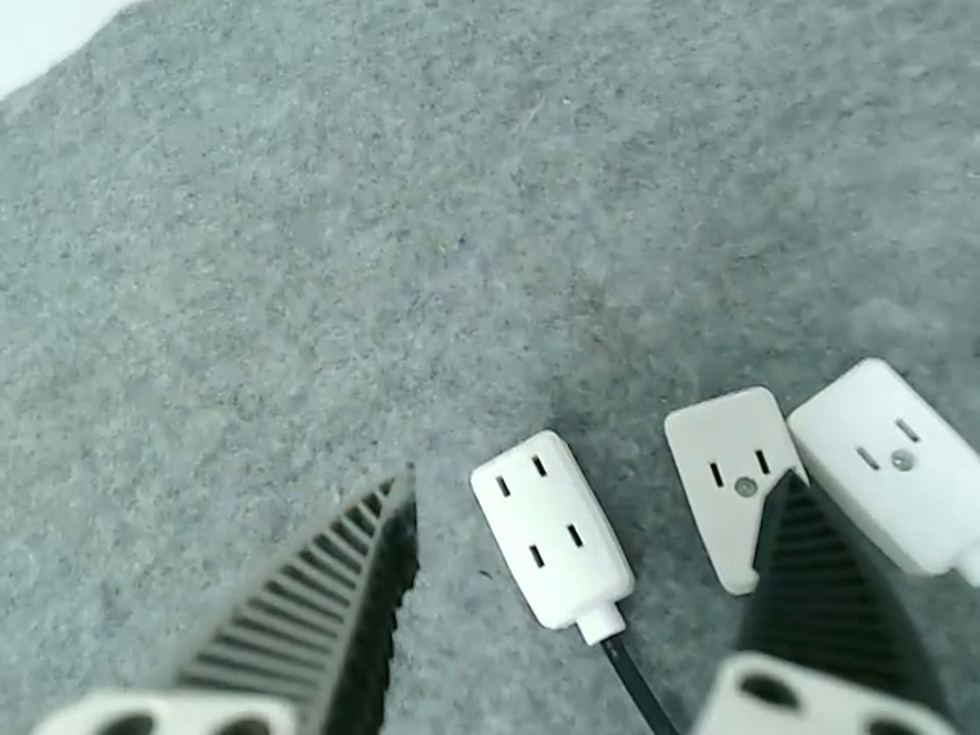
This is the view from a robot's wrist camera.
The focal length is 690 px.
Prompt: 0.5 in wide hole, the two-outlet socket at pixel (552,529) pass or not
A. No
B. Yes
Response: A

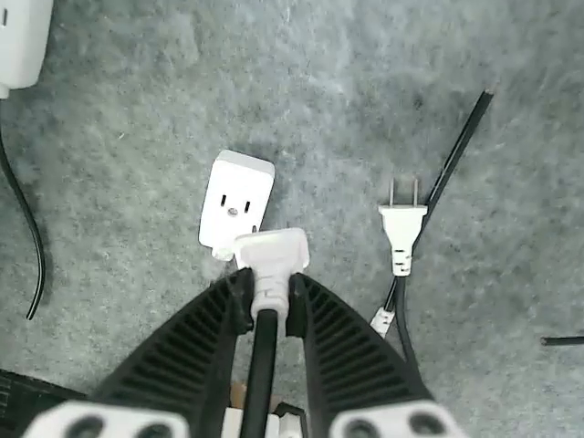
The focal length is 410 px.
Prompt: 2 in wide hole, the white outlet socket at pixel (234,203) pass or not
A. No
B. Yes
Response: B

